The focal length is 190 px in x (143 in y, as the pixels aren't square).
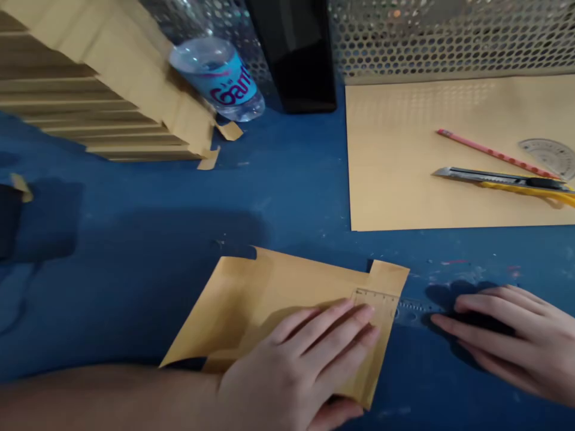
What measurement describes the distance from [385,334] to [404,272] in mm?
85

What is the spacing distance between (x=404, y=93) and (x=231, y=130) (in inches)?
10.61

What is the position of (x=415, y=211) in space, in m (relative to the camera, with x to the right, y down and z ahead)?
(0.151, -0.007, 0.196)

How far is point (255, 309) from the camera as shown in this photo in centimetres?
23.2

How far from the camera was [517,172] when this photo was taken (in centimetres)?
16.5

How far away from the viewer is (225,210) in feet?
0.951

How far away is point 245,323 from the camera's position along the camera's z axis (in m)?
0.231

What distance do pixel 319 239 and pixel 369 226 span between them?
0.064m

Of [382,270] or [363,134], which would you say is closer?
[382,270]

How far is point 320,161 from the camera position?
0.856ft

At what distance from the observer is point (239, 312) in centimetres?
23.6

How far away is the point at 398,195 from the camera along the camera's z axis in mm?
210

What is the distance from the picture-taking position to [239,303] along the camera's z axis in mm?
240

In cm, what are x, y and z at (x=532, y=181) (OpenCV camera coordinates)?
(27.9, -5.4, 14.8)

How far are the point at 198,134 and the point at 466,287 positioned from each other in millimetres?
417

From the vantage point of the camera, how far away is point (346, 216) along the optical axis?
0.227 meters

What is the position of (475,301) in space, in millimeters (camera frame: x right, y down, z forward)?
(163, 103, 127)

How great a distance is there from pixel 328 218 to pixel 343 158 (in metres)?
0.112

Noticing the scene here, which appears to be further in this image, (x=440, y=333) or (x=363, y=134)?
(x=363, y=134)

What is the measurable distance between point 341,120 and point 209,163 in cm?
20.6
